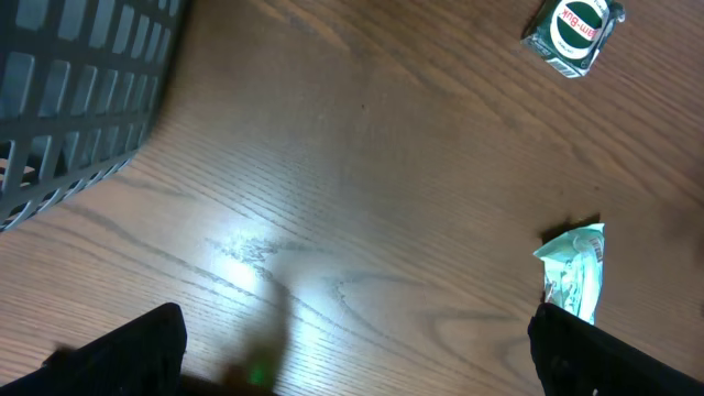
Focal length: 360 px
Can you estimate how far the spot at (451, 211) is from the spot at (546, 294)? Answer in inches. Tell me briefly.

The spot at (546, 294) and the spot at (451, 211) are 5.9 in apart.

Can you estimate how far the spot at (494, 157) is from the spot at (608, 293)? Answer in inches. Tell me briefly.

The spot at (608, 293) and the spot at (494, 157) are 8.4 in apart.

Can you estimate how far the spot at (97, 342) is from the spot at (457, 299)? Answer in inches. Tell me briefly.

The spot at (457, 299) and the spot at (97, 342) are 14.4 in apart.

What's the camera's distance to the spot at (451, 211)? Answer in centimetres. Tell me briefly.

The z-distance from the camera to the spot at (451, 211) is 36.6 cm.

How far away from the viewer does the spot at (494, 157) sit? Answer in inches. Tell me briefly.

The range from the camera to the spot at (494, 157) is 14.0 in.

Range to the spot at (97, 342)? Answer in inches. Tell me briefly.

In camera coordinates, the spot at (97, 342) has a depth of 2.8 in.

